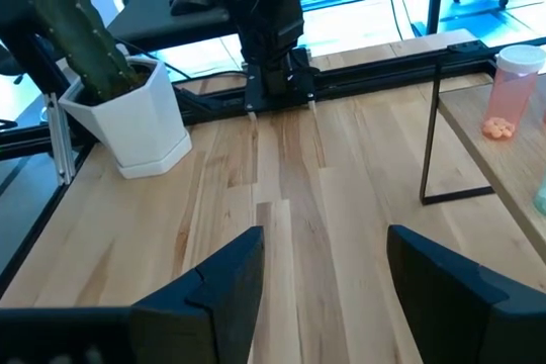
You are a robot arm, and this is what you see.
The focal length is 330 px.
Find the distance between the green plant and the camera.
A. 1.47 m
B. 0.73 m
C. 0.36 m
D. 0.18 m

C

I'd like the real length of the pink translucent medicine bottle at (521,59), please.
A. 0.06 m
B. 0.03 m
C. 0.02 m

A

How far does the plant pot lie from the point of view of this shot?
A. 0.13 m
B. 0.44 m
C. 0.24 m

B

